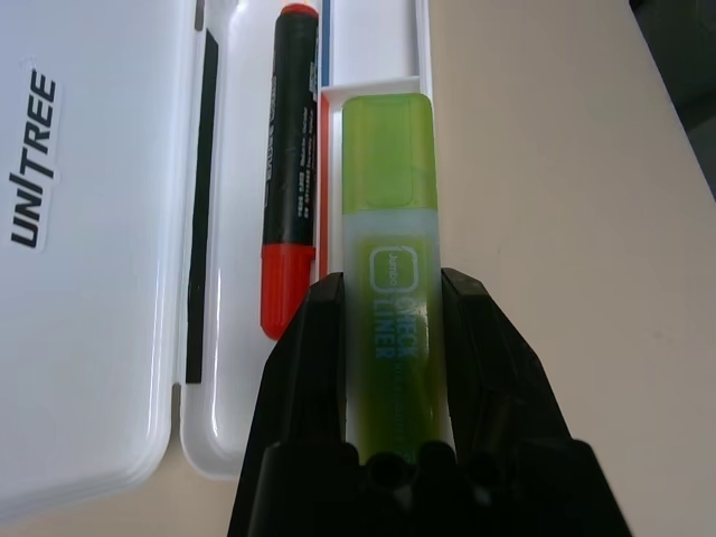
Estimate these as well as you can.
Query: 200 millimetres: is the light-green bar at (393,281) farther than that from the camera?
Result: nope
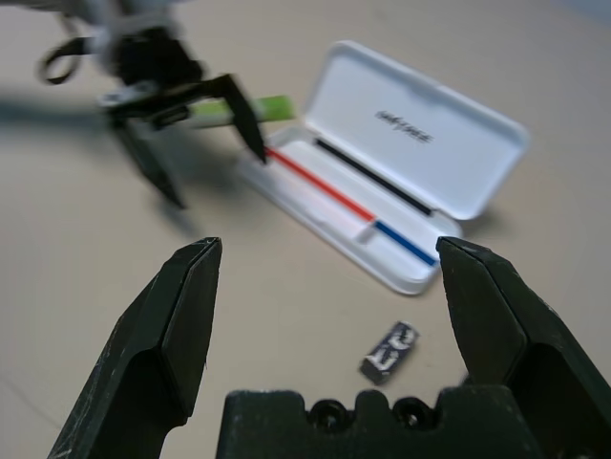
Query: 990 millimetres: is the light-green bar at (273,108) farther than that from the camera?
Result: nope
